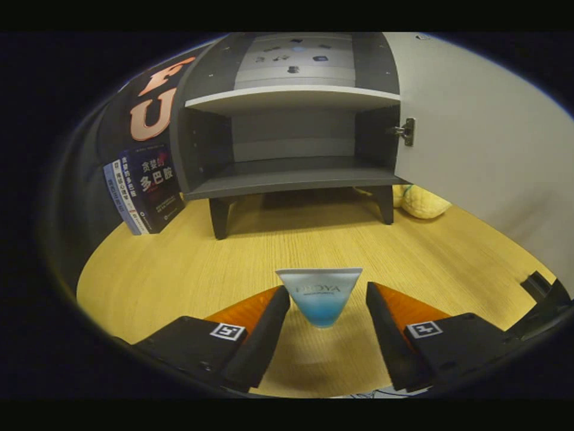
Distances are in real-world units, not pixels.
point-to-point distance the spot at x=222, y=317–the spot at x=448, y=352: 115 millimetres
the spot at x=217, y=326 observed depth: 78 millimetres
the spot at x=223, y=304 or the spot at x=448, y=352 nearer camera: The spot at x=448, y=352
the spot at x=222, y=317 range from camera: 97 millimetres
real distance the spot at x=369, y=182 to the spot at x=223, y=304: 331 millimetres
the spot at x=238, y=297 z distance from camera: 243 millimetres
